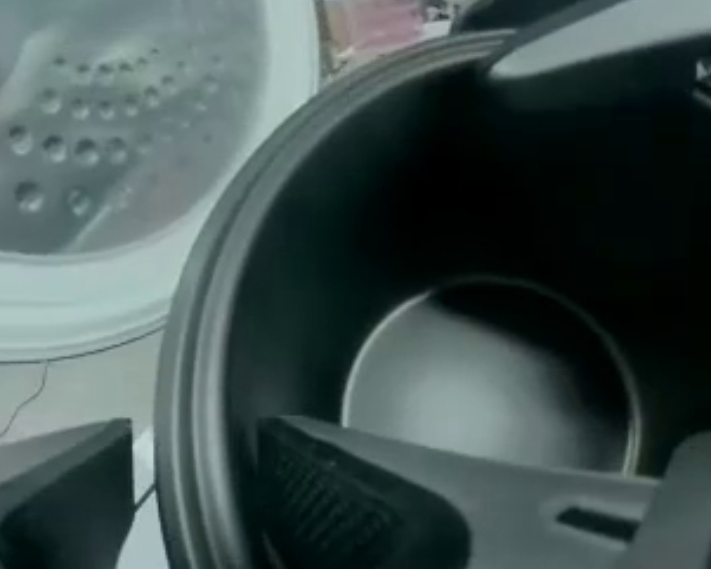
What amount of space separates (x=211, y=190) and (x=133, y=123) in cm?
4.6

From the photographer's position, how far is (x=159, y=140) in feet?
0.416

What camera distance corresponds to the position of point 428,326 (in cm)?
17.6

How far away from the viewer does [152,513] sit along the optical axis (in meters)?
0.268

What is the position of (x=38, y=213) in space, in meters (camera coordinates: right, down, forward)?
(-0.101, -0.023, 0.083)

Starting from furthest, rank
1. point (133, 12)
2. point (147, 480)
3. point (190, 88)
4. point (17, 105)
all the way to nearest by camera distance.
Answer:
point (147, 480), point (190, 88), point (133, 12), point (17, 105)

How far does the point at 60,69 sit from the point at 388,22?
2.175 meters

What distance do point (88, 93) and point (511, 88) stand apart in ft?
0.528

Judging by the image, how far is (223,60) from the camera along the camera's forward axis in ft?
0.500

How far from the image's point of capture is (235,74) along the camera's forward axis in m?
0.159

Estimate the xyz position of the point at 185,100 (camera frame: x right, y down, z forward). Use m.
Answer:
(-0.072, -0.086, 0.137)

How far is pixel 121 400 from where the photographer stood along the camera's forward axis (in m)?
1.236

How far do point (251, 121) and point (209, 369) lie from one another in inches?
5.40

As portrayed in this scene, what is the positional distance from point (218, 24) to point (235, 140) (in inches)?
2.58

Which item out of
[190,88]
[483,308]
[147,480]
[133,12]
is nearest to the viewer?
[133,12]

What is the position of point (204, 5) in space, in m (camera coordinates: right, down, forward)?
(-0.063, -0.142, 0.138)

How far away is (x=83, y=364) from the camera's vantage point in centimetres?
134.4

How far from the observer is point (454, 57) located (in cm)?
13.0

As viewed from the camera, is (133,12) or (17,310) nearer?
(17,310)

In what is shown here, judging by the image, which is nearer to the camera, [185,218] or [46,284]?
[46,284]

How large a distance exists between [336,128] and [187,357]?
0.088m

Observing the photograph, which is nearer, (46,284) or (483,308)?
(46,284)

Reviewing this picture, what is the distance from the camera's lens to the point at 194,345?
8.1 centimetres
